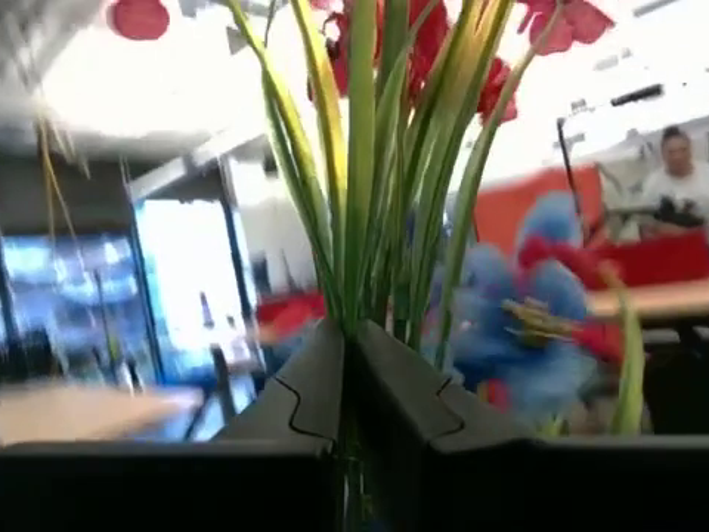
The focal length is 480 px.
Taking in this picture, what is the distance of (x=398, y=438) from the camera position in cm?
7.0

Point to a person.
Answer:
(684, 166)

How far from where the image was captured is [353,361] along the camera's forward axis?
0.305 ft

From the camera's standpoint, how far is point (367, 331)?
0.318ft

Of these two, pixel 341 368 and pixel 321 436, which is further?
pixel 341 368

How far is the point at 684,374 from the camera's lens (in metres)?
1.947

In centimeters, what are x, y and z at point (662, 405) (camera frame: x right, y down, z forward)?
(120.5, 55.0, 200.0)

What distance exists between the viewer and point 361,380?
90mm

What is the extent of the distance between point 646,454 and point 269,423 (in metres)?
0.041

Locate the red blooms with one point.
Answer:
(429,45)

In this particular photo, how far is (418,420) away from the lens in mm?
65

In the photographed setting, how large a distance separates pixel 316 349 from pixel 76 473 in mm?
56

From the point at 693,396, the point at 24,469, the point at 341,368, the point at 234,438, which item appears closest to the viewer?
the point at 24,469

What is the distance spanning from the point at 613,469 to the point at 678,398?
2335 mm

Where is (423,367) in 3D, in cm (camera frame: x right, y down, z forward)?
(1.1, 1.7, 8.1)

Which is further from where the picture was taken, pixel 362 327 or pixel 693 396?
pixel 693 396

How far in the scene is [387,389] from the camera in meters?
0.074

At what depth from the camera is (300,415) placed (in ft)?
0.208
